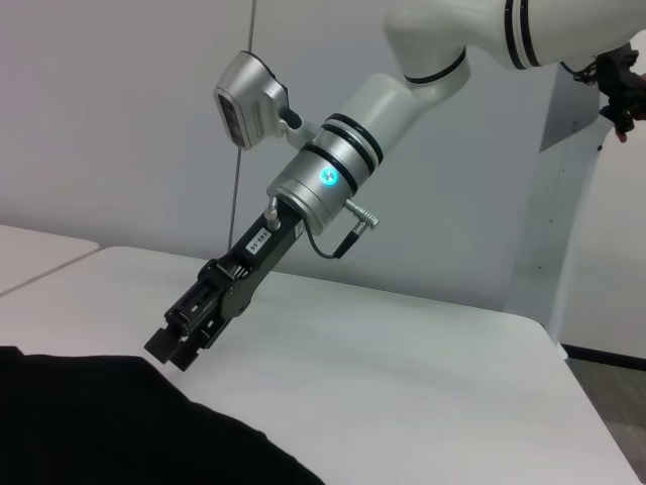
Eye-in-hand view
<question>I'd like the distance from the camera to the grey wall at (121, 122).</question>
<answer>I'd say 832 mm.</answer>
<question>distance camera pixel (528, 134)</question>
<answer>The depth is 779 mm.</answer>
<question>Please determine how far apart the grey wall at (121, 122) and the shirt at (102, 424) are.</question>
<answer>Around 537 mm.</answer>
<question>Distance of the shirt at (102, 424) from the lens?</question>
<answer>Around 390 mm.</answer>
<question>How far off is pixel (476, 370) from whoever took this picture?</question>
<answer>Estimated at 594 mm.</answer>
